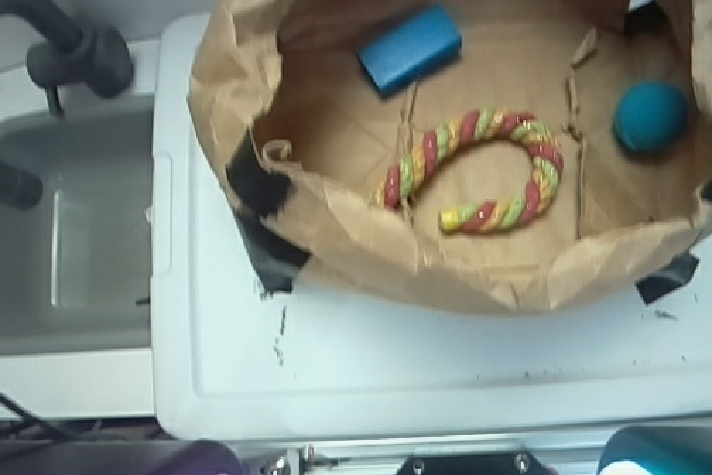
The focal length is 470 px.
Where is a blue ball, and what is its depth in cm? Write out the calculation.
Position in the image: (651, 116)
Endpoints: (613, 118), (687, 118)
Apparent span = 687 - 613 = 74 px
Real span ~ 4.1 cm
Distance from the camera = focal length * real span / apparent span = 470 * 4.1 / 74 = 26.0 cm
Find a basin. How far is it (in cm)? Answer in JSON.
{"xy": [69, 228], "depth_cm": 36.2}
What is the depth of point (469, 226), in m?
0.275
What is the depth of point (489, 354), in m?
0.280
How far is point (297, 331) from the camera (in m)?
0.285
